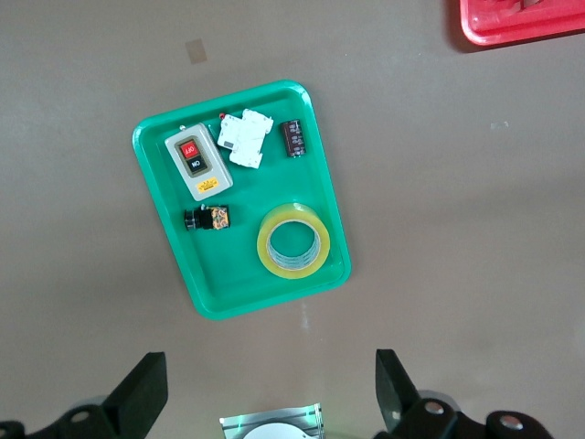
What advance is still needed to bring the fingertips level with the green tray at pixel (228, 281), in cm? -> 43.0
How far forward along the gripper's axis does the tape at pixel (289, 267) sit relative to the gripper's fingertips, in cm? -> 39.0
Left/right offset of the green tray at pixel (228, 281) with respect to the end effector, in cm? -> left 10.3
